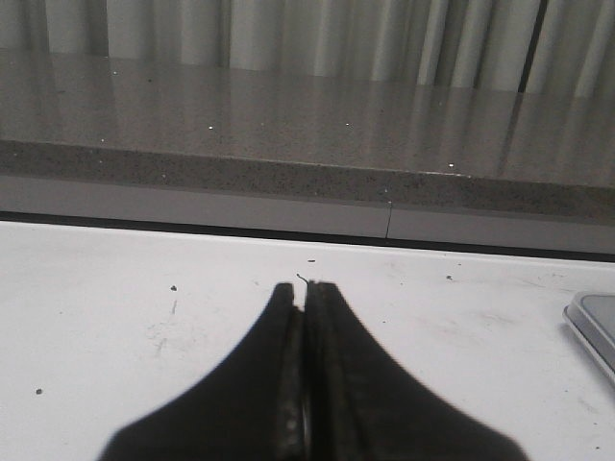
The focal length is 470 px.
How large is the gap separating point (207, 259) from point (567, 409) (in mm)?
343

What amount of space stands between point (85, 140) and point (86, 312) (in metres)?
0.212

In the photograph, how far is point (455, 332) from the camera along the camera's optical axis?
41.6 cm

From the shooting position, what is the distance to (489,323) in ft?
1.422

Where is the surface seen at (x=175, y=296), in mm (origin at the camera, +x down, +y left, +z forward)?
(80, 122, 432)

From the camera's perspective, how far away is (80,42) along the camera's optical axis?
1.092 metres

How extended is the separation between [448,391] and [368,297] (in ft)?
0.408

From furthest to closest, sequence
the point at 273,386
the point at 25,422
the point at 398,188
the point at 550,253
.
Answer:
the point at 550,253
the point at 398,188
the point at 25,422
the point at 273,386

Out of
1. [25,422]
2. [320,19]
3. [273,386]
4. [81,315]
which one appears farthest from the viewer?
[320,19]

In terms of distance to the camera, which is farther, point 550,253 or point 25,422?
point 550,253

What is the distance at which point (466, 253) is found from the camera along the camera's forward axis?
0.553 meters

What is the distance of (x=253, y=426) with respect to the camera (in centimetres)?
6.0

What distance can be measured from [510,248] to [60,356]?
0.479 meters

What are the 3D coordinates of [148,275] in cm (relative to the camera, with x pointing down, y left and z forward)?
(6.4, 15.5, 45.9)

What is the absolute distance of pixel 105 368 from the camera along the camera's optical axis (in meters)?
0.346

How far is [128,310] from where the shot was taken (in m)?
0.408

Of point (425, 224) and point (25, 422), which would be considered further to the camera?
point (425, 224)

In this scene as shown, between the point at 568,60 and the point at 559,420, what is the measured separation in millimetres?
1002

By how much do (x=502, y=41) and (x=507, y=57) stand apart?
0.037 m

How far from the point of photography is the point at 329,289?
114 millimetres

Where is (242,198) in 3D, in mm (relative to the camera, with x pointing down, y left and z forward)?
(-12, 75, 533)

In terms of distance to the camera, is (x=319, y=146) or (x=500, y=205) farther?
(x=319, y=146)

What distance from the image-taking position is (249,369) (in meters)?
0.078
